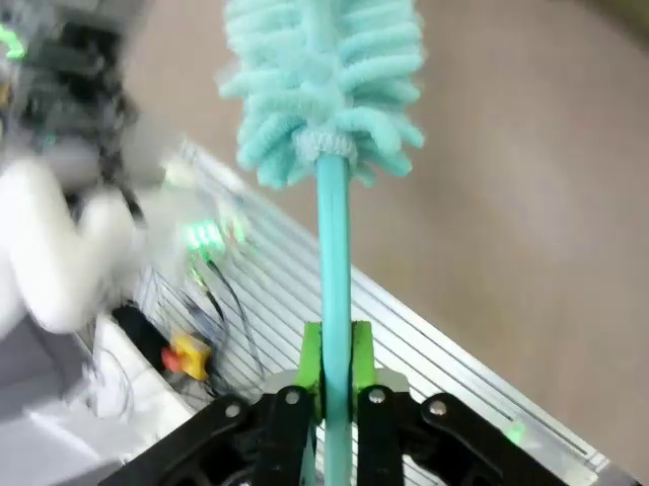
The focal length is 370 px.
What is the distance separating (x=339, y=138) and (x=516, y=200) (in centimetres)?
30.7

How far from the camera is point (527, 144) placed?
0.328 m

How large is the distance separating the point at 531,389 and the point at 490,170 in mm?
257

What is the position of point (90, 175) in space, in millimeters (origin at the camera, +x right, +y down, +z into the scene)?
(-1376, -437, 1824)

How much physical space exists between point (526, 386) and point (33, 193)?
69.0cm

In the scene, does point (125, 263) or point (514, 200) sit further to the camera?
point (125, 263)

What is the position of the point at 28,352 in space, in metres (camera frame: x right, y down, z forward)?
(-2.770, 0.970, 2.533)

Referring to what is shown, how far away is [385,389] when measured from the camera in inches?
4.07

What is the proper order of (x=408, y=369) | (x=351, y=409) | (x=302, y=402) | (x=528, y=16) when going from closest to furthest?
(x=302, y=402), (x=351, y=409), (x=528, y=16), (x=408, y=369)

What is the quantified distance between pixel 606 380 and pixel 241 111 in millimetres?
580

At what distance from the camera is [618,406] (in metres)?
0.309

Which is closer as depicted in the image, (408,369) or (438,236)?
(438,236)

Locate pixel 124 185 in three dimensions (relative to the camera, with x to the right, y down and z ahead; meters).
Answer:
(-1.134, -0.363, 1.845)

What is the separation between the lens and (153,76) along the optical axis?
1.772ft

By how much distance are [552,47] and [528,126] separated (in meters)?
0.098

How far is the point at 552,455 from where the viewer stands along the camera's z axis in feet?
1.547

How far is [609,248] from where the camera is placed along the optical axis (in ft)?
0.994

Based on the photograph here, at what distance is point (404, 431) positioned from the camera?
9.3 cm

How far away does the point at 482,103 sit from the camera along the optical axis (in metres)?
0.341

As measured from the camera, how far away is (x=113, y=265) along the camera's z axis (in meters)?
0.495

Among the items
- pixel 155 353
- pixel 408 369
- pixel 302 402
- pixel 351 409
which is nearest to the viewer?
pixel 302 402

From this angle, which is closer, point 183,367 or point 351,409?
point 351,409

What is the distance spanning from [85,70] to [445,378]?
2.023m
